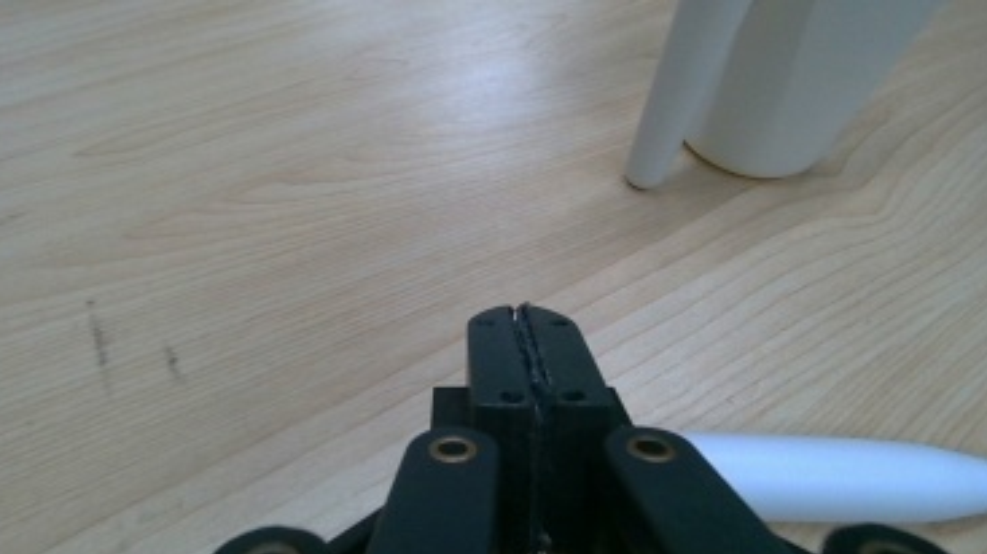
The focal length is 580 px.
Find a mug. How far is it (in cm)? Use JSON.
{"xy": [773, 68], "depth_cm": 21.5}
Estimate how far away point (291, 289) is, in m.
0.21
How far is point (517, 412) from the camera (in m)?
0.08
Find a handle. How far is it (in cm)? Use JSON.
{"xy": [679, 100], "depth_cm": 20.8}
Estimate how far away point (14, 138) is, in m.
0.25
